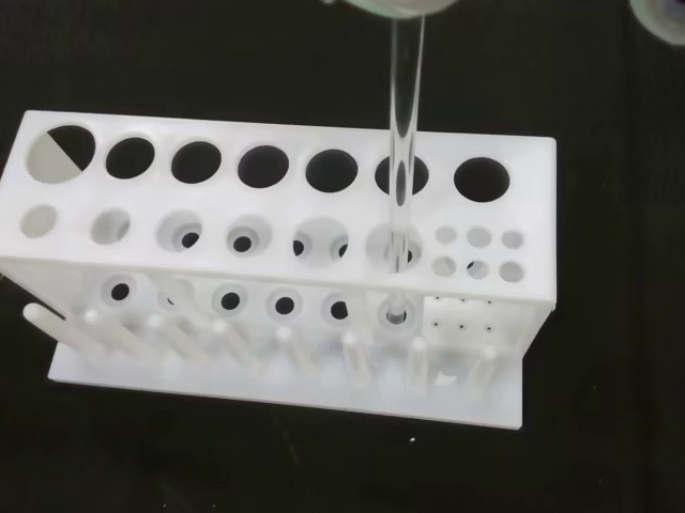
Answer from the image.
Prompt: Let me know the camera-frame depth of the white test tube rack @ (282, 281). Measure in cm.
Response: Seen from the camera, the white test tube rack @ (282, 281) lies at a depth of 25.4cm.

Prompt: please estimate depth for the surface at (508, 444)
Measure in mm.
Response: The camera is separated from the surface at (508, 444) by 304mm.

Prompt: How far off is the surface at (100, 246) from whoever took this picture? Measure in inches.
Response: Relative to the camera, the surface at (100, 246) sits at a depth of 10.4in.

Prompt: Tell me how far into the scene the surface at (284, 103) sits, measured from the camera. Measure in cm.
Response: The surface at (284, 103) is at a depth of 39.1cm.

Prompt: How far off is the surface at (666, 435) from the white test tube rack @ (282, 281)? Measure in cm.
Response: The straight-line distance between the white test tube rack @ (282, 281) and the surface at (666, 435) is 19.1cm.

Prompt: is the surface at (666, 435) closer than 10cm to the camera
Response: No

